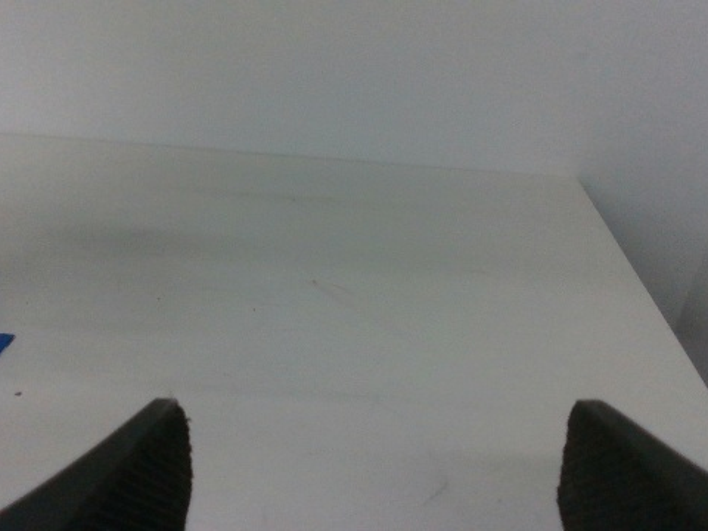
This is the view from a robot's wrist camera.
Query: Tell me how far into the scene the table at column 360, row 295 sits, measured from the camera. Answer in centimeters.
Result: About 43.9 centimeters.
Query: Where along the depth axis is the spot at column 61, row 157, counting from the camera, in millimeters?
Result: 607 millimeters or so.
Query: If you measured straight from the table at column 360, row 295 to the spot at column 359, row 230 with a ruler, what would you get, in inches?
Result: It comes to 3.7 inches.
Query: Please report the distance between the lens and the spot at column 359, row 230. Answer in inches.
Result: That's 20.5 inches.
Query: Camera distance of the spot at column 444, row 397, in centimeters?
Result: Roughly 35.8 centimeters from the viewpoint.
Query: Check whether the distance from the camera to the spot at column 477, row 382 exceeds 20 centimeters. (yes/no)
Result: yes
